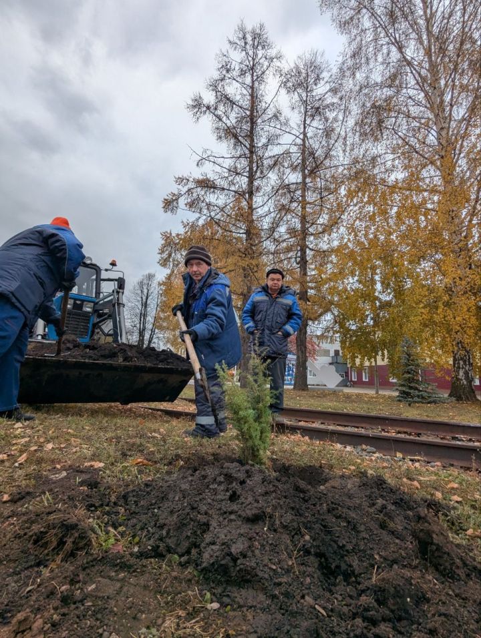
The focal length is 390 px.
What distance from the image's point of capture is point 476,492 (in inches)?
116

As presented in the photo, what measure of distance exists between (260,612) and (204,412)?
2667 millimetres

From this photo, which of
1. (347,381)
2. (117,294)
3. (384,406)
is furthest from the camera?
(347,381)

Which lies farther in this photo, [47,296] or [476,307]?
[476,307]

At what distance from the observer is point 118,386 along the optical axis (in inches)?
194

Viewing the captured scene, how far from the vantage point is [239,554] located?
1.51m

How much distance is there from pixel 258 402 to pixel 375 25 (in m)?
16.7

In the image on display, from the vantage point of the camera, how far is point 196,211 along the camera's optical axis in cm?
1122

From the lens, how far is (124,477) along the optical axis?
93.7 inches

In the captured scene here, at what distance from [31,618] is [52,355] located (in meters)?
3.99

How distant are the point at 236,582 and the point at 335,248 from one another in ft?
39.9

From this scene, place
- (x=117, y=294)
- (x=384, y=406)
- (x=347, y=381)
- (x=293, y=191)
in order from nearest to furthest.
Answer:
1. (x=117, y=294)
2. (x=384, y=406)
3. (x=293, y=191)
4. (x=347, y=381)

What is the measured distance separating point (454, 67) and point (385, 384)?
31483 mm

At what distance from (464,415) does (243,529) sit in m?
8.61

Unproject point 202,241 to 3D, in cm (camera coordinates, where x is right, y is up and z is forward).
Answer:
(-107, 215, 1084)

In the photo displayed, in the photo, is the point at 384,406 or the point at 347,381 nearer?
the point at 384,406

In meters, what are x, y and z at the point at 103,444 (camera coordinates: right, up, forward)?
(-1.14, -1.04, 3.24)

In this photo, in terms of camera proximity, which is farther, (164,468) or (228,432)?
(228,432)

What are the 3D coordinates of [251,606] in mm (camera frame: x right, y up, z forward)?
(38, -1003, 1352)

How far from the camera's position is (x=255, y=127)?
492 inches

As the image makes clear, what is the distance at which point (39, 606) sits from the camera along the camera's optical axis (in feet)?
4.14

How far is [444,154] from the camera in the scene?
12.1m

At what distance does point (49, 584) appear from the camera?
135 cm
